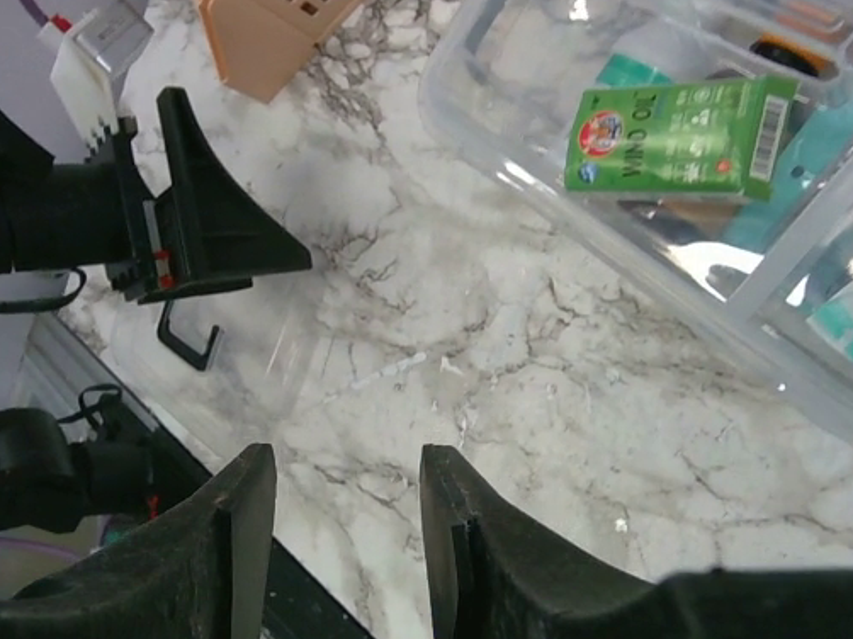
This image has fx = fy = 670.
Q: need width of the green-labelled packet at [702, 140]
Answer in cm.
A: 3.3 cm, roughly.
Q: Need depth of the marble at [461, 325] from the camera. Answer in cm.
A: Estimated at 39.3 cm.
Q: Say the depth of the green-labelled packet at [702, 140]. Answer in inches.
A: Close to 7.6 in.
